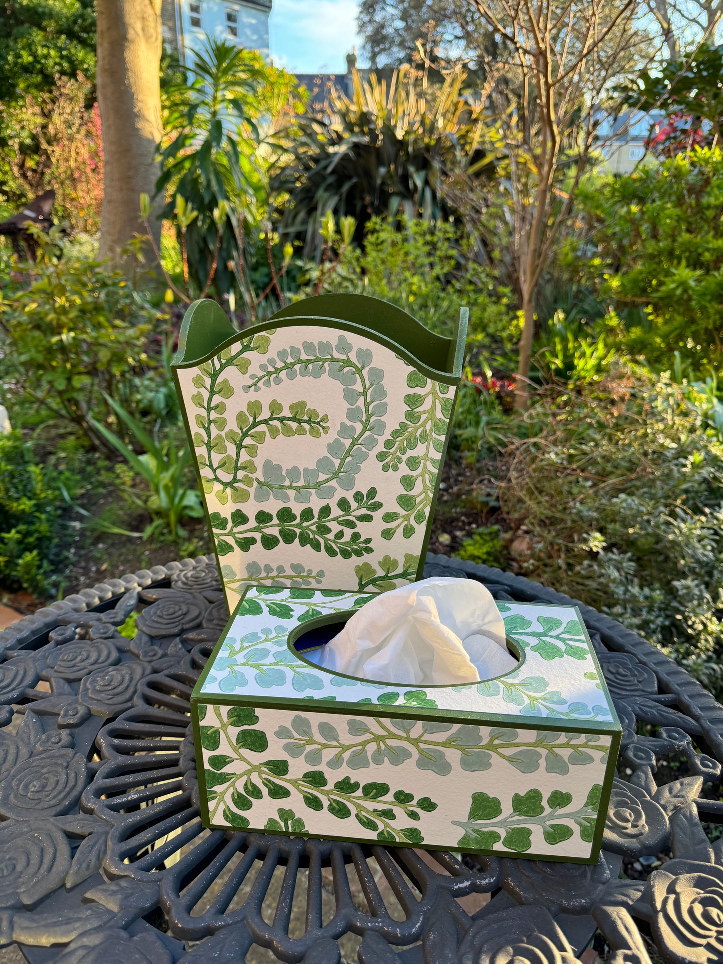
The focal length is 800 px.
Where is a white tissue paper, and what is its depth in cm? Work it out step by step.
Location: (422, 636)
Edge pixels: (304, 654), (503, 627)
Apparent size = sqrt((503 - 304)**2 + (654 - 627)**2) = 201 px
True size ~ 13.1 cm
Depth = focal length * true size / apparent size = 800 * 13.1 / 201 = 52.1 cm
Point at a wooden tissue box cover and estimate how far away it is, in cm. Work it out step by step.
Location: (405, 739)
Edge pixels: (194, 716), (616, 760)
Apparent size = sqrt((616 - 194)**2 + (760 - 716)**2) = 424 px
True size ~ 24.7 cm
Depth = focal length * true size / apparent size = 800 * 24.7 / 424 = 46.6 cm
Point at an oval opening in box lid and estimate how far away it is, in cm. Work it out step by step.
Location: (336, 625)
Edge pixels: (288, 636), (516, 669)
Apparent size = sqrt((516 - 288)**2 + (669 - 636)**2) = 230 px
True size ~ 16.6 cm
Depth = focal length * true size / apparent size = 800 * 16.6 / 230 = 57.7 cm
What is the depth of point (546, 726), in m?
0.436
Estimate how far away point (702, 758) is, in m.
0.551
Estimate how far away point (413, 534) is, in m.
0.610
